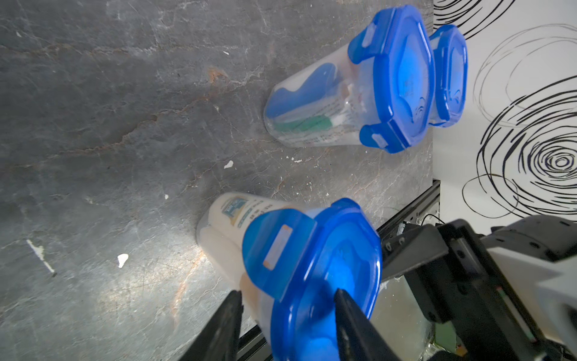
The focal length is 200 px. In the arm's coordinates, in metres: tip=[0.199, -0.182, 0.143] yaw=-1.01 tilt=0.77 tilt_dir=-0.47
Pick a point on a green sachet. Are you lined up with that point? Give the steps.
Green sachet: pixel (300, 124)
Where the gripper would land if it went straight down: (286, 297)
Gap right in the image ≈ 0.079 m
Gap up in the image ≈ 0.092 m
Image right, in the arm's axes = (cos(yaw), sin(yaw)) = (cos(-1.01), sin(-1.01)) = (0.532, -0.847)
Image up, in the arm's axes = (-sin(yaw), cos(yaw)) = (0.847, 0.532)
Move = gap right * image right + gap up * image up = 0.079 * (0.532, -0.847) + 0.092 * (0.847, 0.532) = (0.120, -0.018) m
Goal = tip + move = (0.199, -0.182) + (0.120, -0.018) = (0.319, -0.200) m
Distance to move = sqrt(0.120^2 + (-0.018)^2) = 0.121 m
Lined up (within 0.02 m)? 0.121 >= 0.02, so no
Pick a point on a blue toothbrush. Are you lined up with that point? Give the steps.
Blue toothbrush: pixel (300, 91)
Where the gripper would land if it went straight down: (286, 297)
Gap right in the image ≈ 0.077 m
Gap up in the image ≈ 0.121 m
Image right, in the arm's axes = (cos(yaw), sin(yaw)) = (cos(-1.01), sin(-1.01)) = (0.532, -0.847)
Image up, in the arm's axes = (-sin(yaw), cos(yaw)) = (0.847, 0.532)
Move = gap right * image right + gap up * image up = 0.077 * (0.532, -0.847) + 0.121 * (0.847, 0.532) = (0.143, -0.001) m
Goal = tip + move = (0.199, -0.182) + (0.143, -0.001) = (0.342, -0.183) m
Distance to move = sqrt(0.143^2 + (-0.001)^2) = 0.143 m
Lined up (within 0.02 m)? 0.143 >= 0.02, so no
